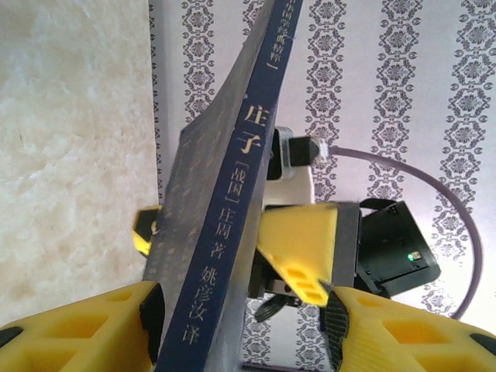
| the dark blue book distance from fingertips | 2 centimeters. |
